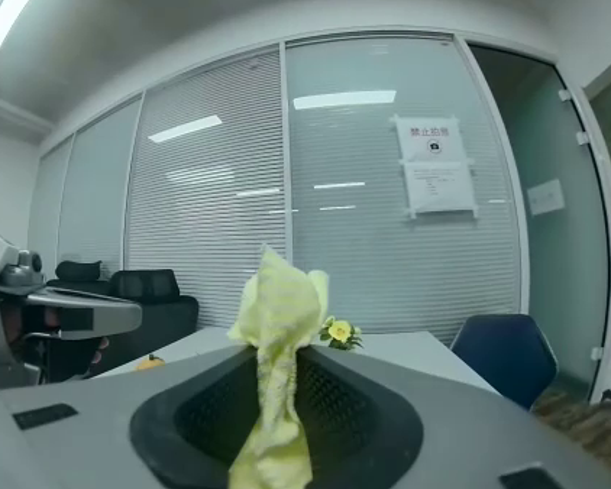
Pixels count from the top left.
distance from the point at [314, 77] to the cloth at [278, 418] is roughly 140.3 centimeters
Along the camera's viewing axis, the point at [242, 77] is 111.7 centimeters out.
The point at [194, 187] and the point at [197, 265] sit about 43.7 centimeters from each other.
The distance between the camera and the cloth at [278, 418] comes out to 9.5 centimeters.
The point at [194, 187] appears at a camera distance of 109.0 centimeters.
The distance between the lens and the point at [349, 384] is 6.8 centimeters.
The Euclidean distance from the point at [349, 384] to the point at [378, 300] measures 94.3 centimeters.
